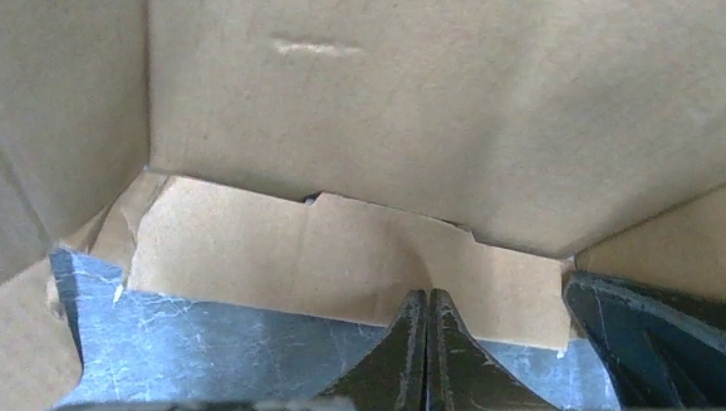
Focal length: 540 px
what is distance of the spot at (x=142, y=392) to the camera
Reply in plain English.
Close to 13.2 cm.
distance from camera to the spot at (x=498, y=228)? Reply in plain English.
It's 15.6 cm away.
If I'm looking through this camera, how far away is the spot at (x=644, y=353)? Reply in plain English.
Maybe 12.8 cm.
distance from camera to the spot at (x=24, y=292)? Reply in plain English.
That's 12.4 cm.
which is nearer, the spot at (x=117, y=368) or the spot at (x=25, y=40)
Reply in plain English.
The spot at (x=25, y=40).
